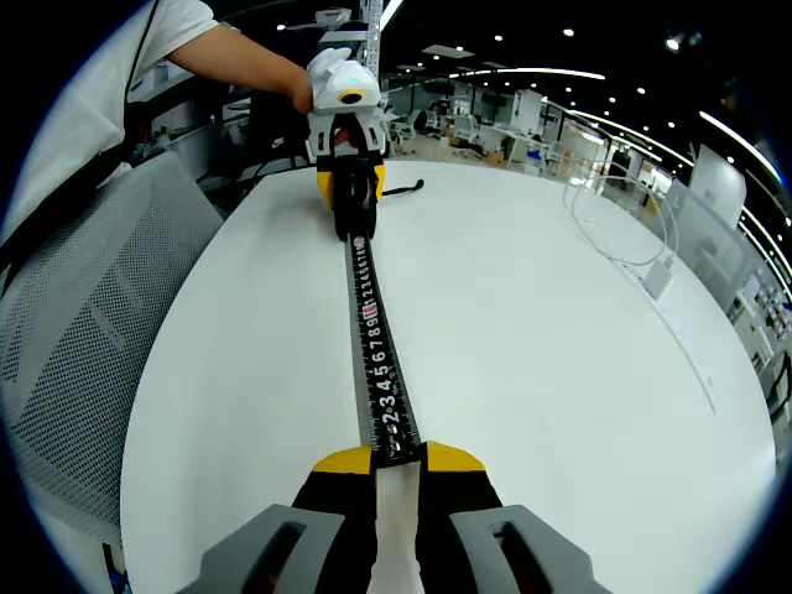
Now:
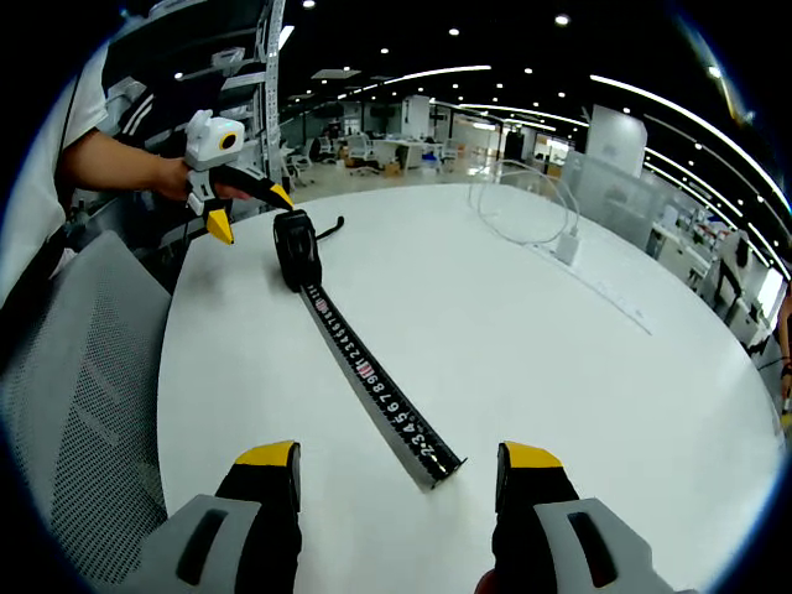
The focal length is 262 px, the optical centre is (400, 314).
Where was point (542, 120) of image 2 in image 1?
[650, 147]
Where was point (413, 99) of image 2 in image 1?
[526, 94]
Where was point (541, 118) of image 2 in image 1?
[649, 144]
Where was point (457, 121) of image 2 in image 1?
[567, 127]
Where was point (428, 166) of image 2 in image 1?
[532, 164]
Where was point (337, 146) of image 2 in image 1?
[443, 123]
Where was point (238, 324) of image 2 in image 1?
[271, 260]
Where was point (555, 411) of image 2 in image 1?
[587, 474]
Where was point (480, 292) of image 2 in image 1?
[552, 296]
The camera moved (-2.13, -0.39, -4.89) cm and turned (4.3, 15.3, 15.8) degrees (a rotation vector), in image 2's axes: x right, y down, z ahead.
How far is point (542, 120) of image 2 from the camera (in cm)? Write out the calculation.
In image 1: (650, 147)
Lens distortion: too large to triangulate
Depth by eye: about 402.2 cm
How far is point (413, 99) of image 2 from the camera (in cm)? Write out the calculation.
In image 1: (526, 94)
Lens distortion: too large to triangulate
Depth by eye: about 416.1 cm
